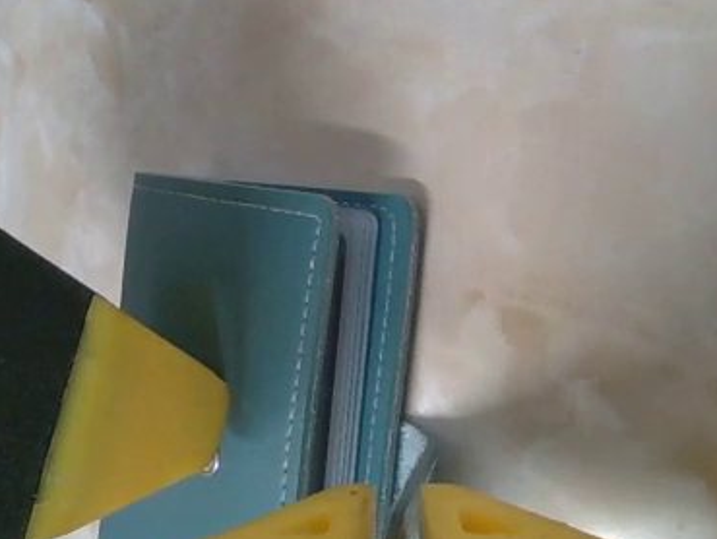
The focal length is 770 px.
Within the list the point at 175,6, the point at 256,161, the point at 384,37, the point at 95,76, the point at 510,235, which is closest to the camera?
the point at 510,235

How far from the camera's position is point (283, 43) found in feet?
0.55

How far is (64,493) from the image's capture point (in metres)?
0.11

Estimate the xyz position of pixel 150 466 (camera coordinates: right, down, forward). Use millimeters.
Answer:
(-33, 31, 124)

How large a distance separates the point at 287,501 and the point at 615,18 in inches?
3.80

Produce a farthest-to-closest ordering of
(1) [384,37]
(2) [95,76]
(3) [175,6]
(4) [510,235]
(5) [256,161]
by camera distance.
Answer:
(2) [95,76] > (3) [175,6] > (5) [256,161] > (1) [384,37] > (4) [510,235]

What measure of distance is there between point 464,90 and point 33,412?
85 mm

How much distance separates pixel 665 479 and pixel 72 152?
0.20 metres

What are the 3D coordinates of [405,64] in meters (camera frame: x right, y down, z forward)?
(0.009, -0.038, 0.141)

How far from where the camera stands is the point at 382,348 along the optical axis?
0.13m

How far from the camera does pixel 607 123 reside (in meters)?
0.11

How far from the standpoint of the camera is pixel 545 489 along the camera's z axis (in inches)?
4.76

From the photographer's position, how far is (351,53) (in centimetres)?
15.1

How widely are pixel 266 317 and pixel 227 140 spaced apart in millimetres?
59

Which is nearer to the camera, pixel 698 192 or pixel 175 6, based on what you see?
pixel 698 192

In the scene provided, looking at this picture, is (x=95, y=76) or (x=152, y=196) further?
(x=95, y=76)

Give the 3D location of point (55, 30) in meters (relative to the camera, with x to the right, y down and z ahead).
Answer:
(-0.098, -0.078, 0.247)

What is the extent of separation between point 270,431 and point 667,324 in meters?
0.07

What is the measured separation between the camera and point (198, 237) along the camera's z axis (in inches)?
5.95

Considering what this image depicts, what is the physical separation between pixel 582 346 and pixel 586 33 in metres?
0.05

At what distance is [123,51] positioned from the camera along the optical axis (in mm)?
216

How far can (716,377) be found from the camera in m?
0.10

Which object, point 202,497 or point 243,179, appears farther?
point 243,179
